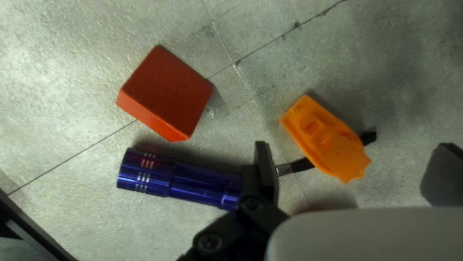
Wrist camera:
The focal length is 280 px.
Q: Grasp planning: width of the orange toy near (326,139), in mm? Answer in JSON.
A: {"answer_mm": 29}
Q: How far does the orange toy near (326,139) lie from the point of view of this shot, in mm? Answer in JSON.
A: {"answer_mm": 156}
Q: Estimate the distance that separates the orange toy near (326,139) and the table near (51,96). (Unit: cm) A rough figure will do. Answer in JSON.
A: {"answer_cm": 16}
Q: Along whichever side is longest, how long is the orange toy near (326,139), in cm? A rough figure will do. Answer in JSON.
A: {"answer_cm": 6}
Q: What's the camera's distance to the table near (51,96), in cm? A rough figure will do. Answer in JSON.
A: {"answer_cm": 16}
